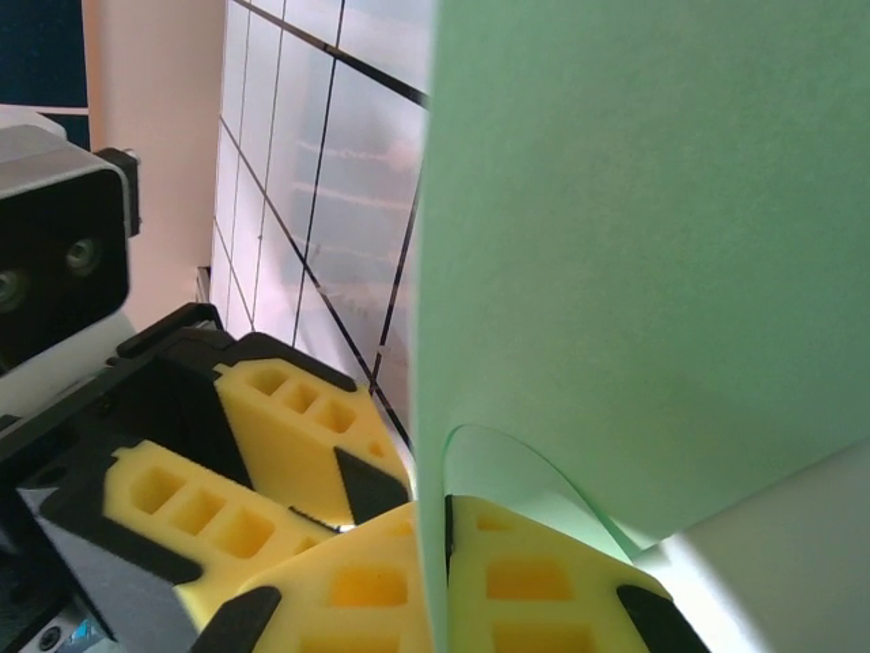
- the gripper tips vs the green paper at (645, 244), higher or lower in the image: Lower.
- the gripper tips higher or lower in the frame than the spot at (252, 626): Higher.
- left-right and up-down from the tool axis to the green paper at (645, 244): 0.04 meters right, 0.04 meters up.
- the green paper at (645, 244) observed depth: 0.10 meters.
